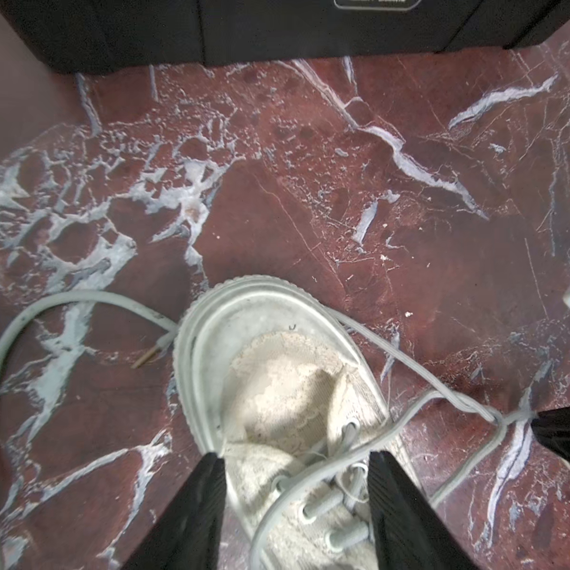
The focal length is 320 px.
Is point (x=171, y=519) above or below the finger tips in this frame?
Point (x=171, y=519) appears below the finger tips in the frame.
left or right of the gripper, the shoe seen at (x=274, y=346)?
Looks like left.
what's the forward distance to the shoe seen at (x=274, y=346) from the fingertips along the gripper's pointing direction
I'd say 6.1 cm.
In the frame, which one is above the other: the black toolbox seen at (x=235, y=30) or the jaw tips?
The black toolbox seen at (x=235, y=30) appears above the jaw tips in the frame.
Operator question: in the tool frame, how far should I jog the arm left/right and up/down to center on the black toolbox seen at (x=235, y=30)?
Shift 3.6 cm to the left and 12.9 cm up.
